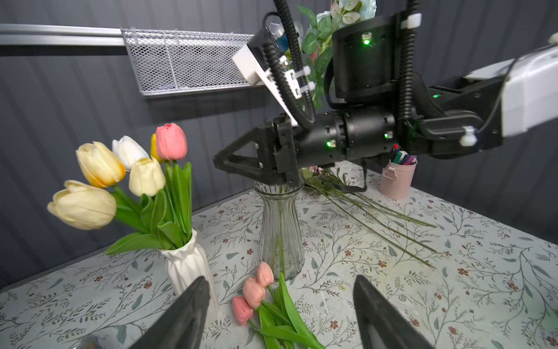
**Question:** As the wrist camera sees it, which direction, right or left, takes the gripper away from contact with the hot-pink tulip at (169, 136)?
Options: right | left
**Answer:** right

**Question:** If the camera were level and pointing due north, would the white vase at (187, 265) be toward the east or west?
Options: west | east
**Answer:** west

**Question:** Fill the blank with right or left so the sentence is correct for the camera view: 'The gripper is not to the ___ of the white vase at (187, 265).'
Options: left | right
**Answer:** left

